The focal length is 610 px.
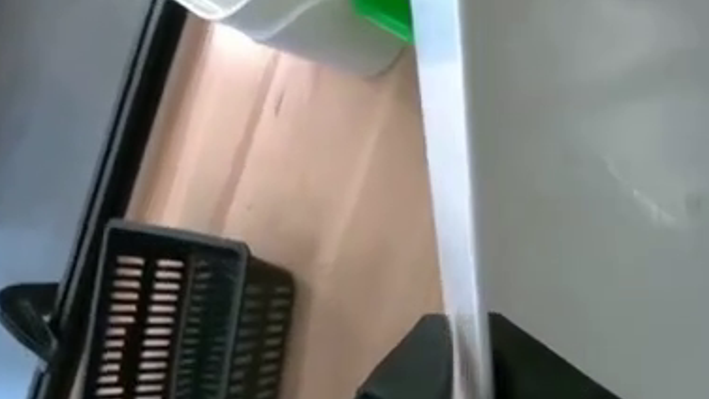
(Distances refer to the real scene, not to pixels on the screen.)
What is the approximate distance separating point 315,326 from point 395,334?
0.051m

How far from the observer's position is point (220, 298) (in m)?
0.366

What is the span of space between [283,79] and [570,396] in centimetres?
31.6

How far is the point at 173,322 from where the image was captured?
1.219ft

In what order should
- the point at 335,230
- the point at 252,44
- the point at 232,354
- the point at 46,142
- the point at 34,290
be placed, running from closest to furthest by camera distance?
1. the point at 232,354
2. the point at 335,230
3. the point at 252,44
4. the point at 34,290
5. the point at 46,142

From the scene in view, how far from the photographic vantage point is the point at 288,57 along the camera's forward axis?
0.364m

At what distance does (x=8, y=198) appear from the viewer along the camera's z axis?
235.9 cm

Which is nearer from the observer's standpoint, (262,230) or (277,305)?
(277,305)

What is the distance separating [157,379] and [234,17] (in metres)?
0.223

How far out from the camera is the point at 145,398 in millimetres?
363

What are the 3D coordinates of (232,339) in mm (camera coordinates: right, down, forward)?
(-55, 64, 281)

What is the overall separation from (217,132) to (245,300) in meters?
0.140

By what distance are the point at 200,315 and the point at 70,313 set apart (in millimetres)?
110

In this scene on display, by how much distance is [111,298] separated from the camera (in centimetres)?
34.7

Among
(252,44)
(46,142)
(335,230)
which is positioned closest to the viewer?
(335,230)

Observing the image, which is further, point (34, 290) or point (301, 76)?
point (34, 290)

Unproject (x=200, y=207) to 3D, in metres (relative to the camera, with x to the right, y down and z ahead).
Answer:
(-0.095, 0.006, 0.391)

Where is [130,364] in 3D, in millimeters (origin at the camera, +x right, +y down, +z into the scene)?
(-128, 95, 356)

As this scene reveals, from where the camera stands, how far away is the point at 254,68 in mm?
380

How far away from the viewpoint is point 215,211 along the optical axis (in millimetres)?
382

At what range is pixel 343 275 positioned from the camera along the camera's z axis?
317mm

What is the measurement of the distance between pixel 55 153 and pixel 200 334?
2.071 m
